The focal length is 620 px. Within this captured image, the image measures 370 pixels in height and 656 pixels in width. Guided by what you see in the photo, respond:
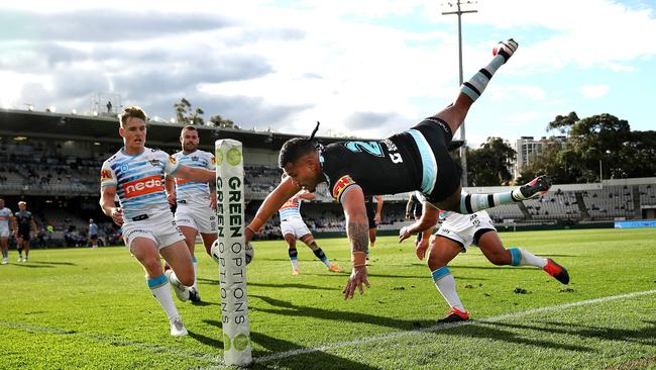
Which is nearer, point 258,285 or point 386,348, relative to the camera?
point 386,348

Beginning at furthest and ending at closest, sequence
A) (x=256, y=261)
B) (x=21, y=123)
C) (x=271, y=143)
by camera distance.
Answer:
(x=271, y=143), (x=21, y=123), (x=256, y=261)

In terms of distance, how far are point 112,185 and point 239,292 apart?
8.36ft

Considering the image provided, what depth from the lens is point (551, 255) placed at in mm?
17312

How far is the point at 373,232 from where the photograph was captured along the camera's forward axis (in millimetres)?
15797

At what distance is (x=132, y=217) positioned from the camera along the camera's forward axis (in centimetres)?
648

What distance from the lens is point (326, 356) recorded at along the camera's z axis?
4.87 m

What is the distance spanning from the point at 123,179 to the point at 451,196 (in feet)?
11.1

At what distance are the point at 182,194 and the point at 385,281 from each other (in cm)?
387

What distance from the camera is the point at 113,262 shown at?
20656 millimetres

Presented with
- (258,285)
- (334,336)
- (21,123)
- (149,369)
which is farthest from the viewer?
(21,123)

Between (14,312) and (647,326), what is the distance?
298 inches

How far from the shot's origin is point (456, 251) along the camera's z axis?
6.97m

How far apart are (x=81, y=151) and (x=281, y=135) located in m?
19.5

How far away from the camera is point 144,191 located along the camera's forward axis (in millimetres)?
6520

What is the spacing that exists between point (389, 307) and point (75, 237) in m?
42.8

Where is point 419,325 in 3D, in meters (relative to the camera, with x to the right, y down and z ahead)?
(0.91, 1.40, 6.18)

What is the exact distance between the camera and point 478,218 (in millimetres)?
7250

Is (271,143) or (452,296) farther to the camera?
(271,143)

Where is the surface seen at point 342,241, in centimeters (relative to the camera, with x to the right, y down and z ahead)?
(91, 350, 3856)

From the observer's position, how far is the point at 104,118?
2050 inches

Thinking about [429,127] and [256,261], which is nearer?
[429,127]

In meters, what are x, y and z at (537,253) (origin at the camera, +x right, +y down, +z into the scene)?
(6.34, 2.06, 18.70)
